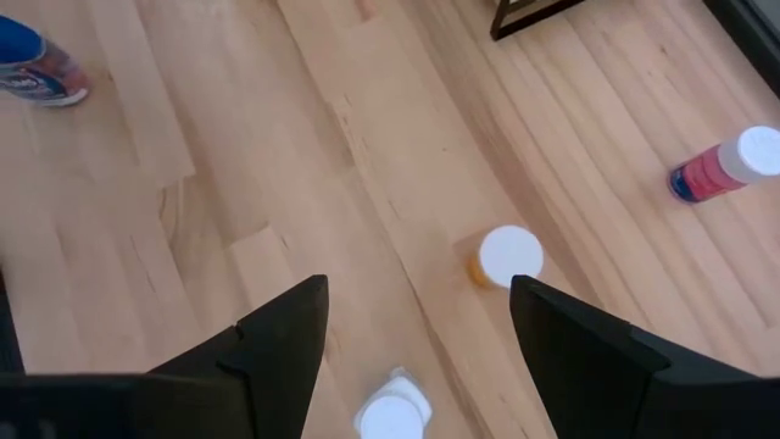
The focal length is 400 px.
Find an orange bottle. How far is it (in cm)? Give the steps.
Position in the image: (506, 259)
Endpoints: (505, 224), (505, 288)
Size in the image = 288 - 224 = 64 px
Physical size ~ 4.5 cm
Depth = focal length * physical size / size in the image = 400 * 4.5 / 64 = 28.1 cm
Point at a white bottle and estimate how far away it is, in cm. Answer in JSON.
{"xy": [393, 416], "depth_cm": 24.5}
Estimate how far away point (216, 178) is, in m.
0.37
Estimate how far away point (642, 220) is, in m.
0.35
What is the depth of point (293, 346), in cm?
7.6
